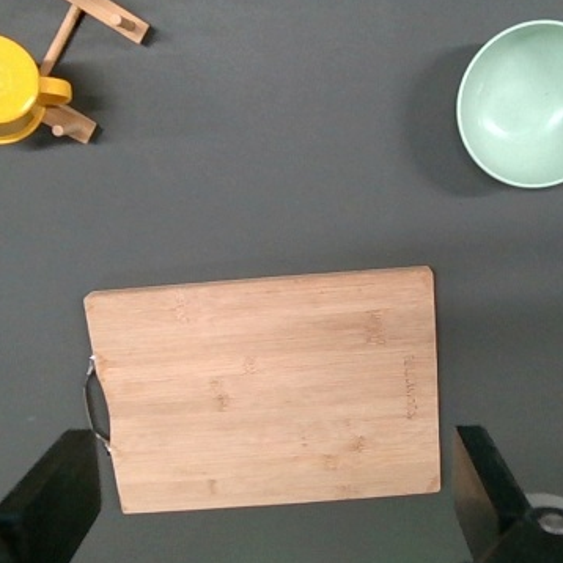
Query: Should the TCP slide left or right to align with the cutting board at (277, 390)?
Result: left
Query: How far forward of the tool tip is the cutting board at (277, 390), along the tool axis?
Result: ~0.421m
